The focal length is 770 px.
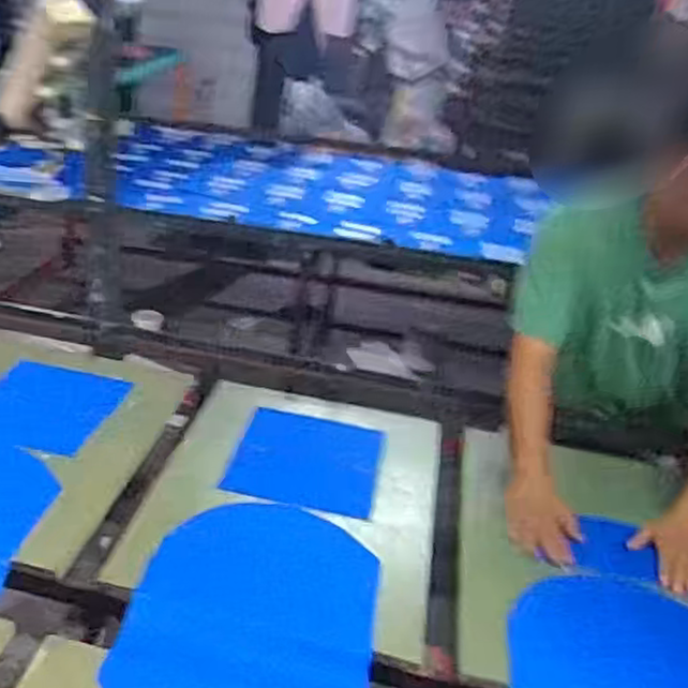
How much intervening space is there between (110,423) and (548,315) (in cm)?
76.7

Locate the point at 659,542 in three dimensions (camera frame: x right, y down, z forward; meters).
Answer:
(0.479, 0.313, 1.247)

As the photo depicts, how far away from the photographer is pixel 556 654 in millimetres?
1077

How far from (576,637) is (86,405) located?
2.976ft

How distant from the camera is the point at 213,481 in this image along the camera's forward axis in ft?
4.09

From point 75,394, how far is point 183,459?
0.990ft

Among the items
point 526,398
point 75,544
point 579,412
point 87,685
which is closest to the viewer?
point 87,685

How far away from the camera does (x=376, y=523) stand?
1.20 m

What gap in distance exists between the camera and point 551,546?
1220 millimetres

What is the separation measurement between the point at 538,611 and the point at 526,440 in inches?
11.81

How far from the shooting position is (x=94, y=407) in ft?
4.54

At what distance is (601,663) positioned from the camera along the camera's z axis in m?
1.05

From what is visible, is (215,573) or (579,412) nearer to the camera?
(215,573)

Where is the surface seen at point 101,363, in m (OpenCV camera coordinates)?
(-0.497, 0.041, 1.533)

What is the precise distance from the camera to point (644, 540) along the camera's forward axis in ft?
4.06

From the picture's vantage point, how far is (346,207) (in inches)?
108.87

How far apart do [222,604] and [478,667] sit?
1.126 feet

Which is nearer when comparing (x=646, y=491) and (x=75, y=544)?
(x=75, y=544)

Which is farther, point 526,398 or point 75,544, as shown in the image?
point 526,398

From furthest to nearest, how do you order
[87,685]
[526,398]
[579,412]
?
[579,412]
[526,398]
[87,685]

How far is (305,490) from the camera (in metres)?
1.25

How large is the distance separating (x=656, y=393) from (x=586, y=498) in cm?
28.3

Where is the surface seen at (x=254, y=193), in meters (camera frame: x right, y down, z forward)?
(-0.336, -0.530, 2.873)
